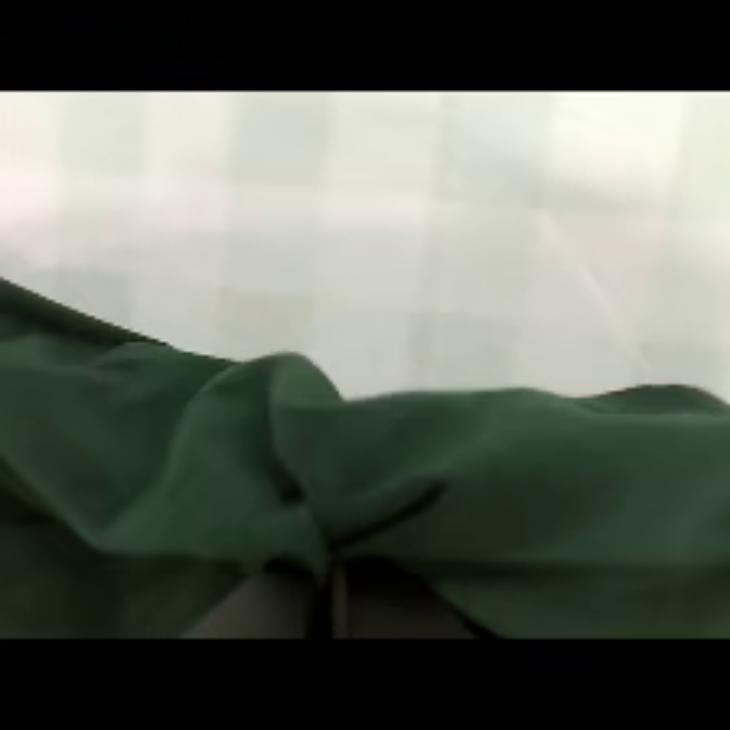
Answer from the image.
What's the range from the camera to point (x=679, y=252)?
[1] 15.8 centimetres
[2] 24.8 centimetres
[2]
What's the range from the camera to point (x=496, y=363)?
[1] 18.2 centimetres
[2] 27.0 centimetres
[2]
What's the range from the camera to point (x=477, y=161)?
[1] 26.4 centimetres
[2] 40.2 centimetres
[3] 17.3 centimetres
[1]
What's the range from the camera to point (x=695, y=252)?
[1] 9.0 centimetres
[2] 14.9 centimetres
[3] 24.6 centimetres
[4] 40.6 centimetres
[3]
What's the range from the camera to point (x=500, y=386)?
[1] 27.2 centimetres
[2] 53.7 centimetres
[1]
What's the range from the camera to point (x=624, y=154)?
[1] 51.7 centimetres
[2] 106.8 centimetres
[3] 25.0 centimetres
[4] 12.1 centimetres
[3]
